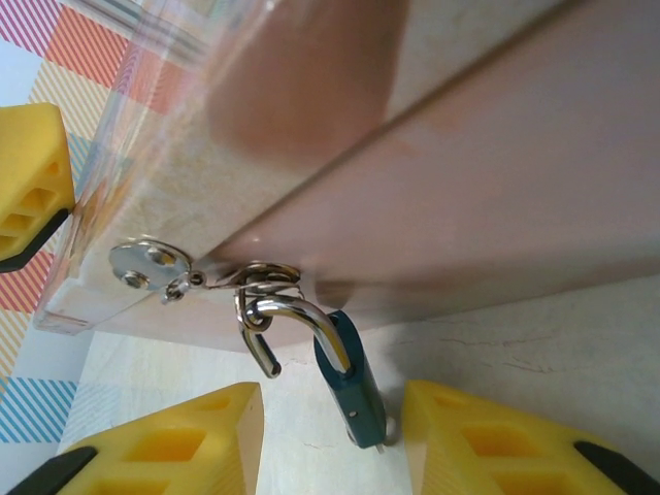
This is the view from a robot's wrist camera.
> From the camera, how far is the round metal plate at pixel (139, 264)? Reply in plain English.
Relative to the camera, the round metal plate at pixel (139, 264) sits at a depth of 71 millimetres.
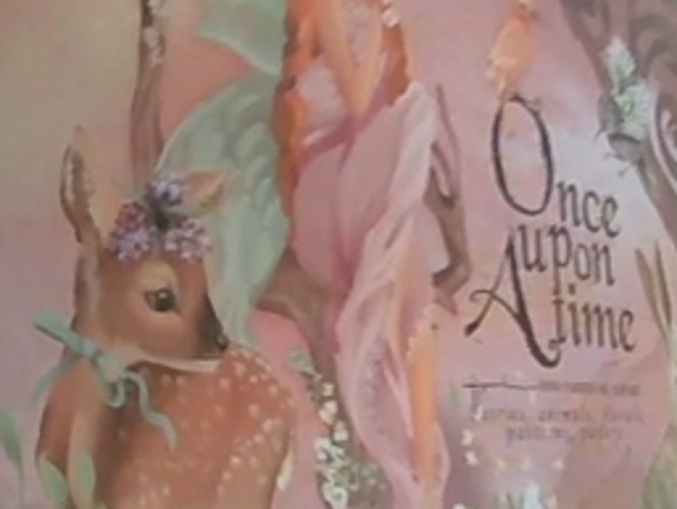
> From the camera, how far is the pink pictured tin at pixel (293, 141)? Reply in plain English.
Relative to the camera, the pink pictured tin at pixel (293, 141) sits at a depth of 172 millimetres.
